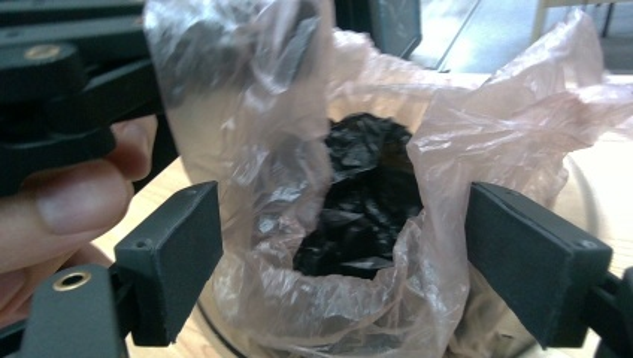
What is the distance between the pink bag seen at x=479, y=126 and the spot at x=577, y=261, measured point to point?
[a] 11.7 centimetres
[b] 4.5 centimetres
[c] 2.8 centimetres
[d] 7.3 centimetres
b
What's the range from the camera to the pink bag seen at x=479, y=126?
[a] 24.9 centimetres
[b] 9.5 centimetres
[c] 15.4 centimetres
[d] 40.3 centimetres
b
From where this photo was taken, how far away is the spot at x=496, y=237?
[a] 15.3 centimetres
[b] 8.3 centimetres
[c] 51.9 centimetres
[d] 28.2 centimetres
b
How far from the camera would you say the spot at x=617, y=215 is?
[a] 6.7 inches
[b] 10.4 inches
b
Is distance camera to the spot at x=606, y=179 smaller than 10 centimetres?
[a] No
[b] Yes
a
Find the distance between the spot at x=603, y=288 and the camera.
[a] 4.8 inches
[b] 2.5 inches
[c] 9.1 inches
b
